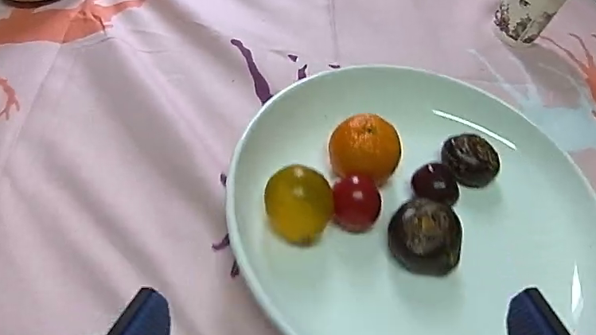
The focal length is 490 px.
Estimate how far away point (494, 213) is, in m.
0.329
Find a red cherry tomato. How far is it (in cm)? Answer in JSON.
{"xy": [356, 198], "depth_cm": 28.1}
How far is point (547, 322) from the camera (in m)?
0.096
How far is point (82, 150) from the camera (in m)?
0.297
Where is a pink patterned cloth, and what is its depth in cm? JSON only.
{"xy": [7, 169], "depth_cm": 27.1}
